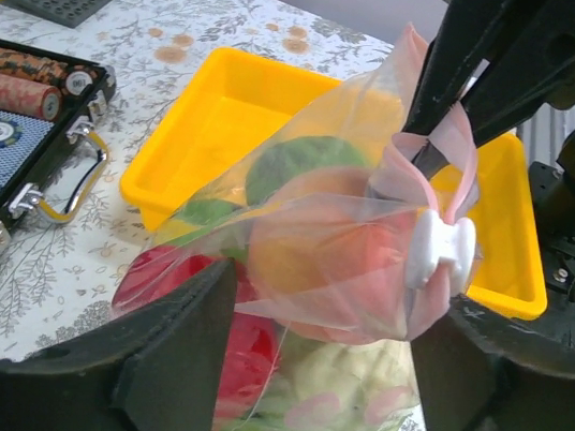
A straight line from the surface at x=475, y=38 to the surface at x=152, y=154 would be 13.0 in long.
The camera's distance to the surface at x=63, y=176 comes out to 18.1 in.
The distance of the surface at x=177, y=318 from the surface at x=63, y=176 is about 16.3 in.
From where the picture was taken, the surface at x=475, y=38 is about 5.1 in away.
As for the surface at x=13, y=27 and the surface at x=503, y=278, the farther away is the surface at x=13, y=27.
